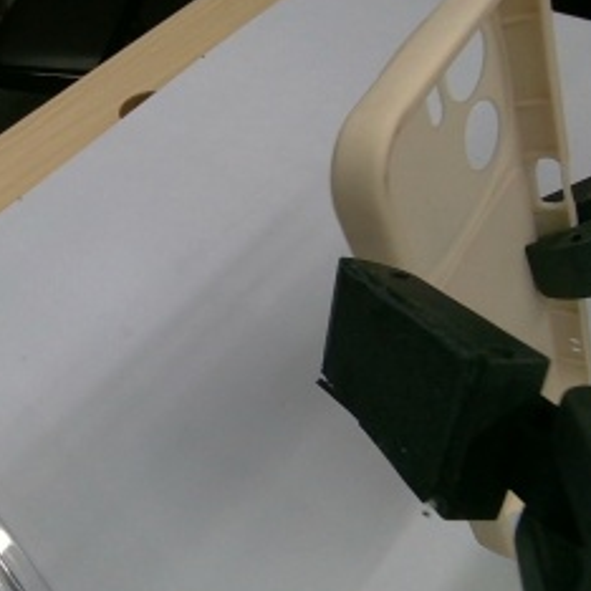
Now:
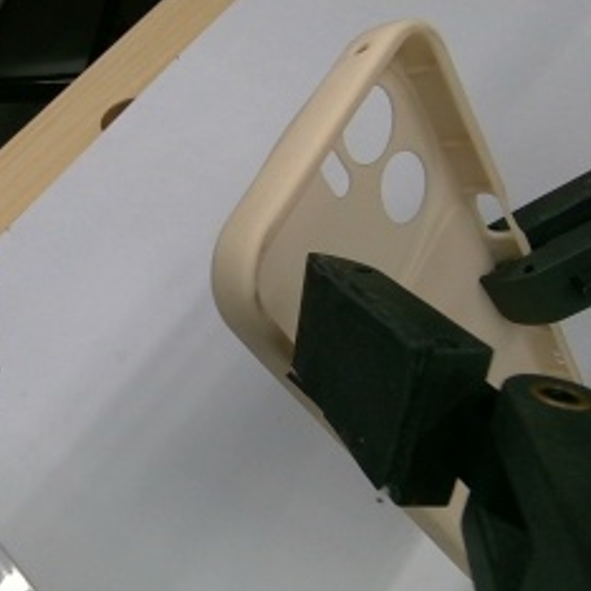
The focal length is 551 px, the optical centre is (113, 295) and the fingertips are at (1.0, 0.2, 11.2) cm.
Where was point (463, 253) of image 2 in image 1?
[516, 219]
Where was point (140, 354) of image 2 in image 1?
[146, 330]
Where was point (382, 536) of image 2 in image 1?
[380, 509]
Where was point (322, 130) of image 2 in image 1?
[433, 58]
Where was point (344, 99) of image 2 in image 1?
[454, 35]
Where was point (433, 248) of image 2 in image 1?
[495, 204]
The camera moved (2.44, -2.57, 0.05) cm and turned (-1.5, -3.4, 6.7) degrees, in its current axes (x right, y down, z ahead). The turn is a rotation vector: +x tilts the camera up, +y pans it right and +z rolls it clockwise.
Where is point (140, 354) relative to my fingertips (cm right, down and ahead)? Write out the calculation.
In image 1: (146, 330)
Lens distortion: small
Corrected for the turn = (146, 330) rotated by (1.5, 3.4, -6.7) degrees = (182, 310)
Shift in y = 310 − 354 = -44 px
Pixels from centre = 310 − 295 = 15 px
Depth = (focal length × move down − pixels from centre × move ahead) / shift = (551 × (-2.57) − 15 × 0.05) / (-44) = (-1416.07 − 0.75) / (-44) = -1416.82 / (-44) = 32.2 cm
Right of the camera = (x − centre x) × depth / focal length = (140 − 113) × 32.2 / 551 = 1.6 cm
Down from the camera = (y − centre y) × depth / focal length = (354 − 295) × 32.2 / 551 = 3.4 cm
From the fingertips = (right, down, depth) − fingertips = (1.6, 3.4, 32.2) − (1.0, 0.2, 11.2) = (0.6, 3.2, 21.0) cm
If I closed now, would that point be between the fingertips? no
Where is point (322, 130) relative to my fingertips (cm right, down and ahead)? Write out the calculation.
In image 1: (433, 58)
Lens distortion: small
Corrected for the turn = (433, 58) rotated by (1.5, 3.4, -6.7) degrees = (450, -8)
Shift in y = -8 − 130 = -138 px
Pixels from centre = -8 − 295 = -303 px
Depth = (focal length × move down − pixels from centre × move ahead) / shift = (551 × (-2.57) − (-303) × 0.05) / (-138) = (-1416.07 − (-15.15)) / (-138) = -1400.92 / (-138) = 10.2 cm
Right of the camera = (x − centre x) × depth / focal length = (322 − 113) × 10.2 / 551 = 3.9 cm
Down from the camera = (y − centre y) × depth / focal length = (130 − 295) × 10.2 / 551 = -3.1 cm
From the fingertips = (right, down, depth) − fingertips = (3.9, -3.1, 10.2) − (1.0, 0.2, 11.2) = (2.9, -3.3, -1.0) cm
If I closed now, would that point be between the fingertips? no
